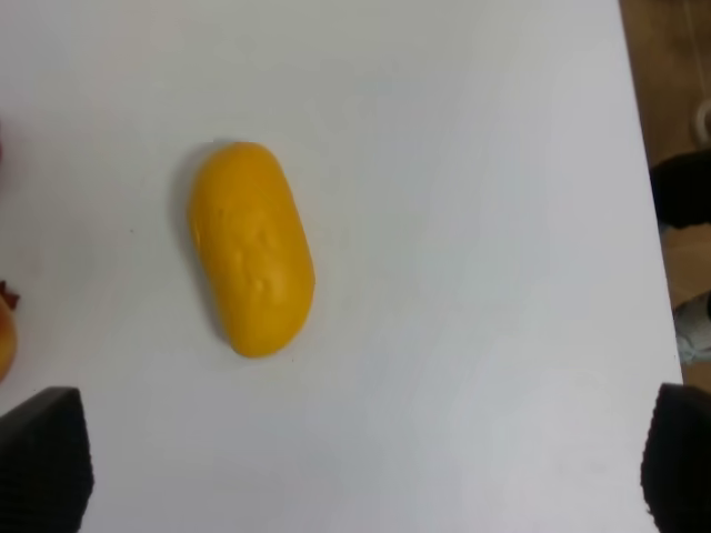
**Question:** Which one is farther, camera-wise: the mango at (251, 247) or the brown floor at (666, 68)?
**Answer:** The brown floor.

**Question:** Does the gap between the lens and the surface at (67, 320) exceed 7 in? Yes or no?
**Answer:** Yes.

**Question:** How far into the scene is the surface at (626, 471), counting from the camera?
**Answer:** ~16.4 in.

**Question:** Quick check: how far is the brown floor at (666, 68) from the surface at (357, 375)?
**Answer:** ~46.9 in.

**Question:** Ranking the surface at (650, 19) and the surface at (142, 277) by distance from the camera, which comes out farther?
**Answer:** The surface at (650, 19).

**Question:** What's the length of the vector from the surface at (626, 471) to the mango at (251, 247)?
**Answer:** ~10.5 in.

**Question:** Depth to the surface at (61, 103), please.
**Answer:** ~15.5 in.

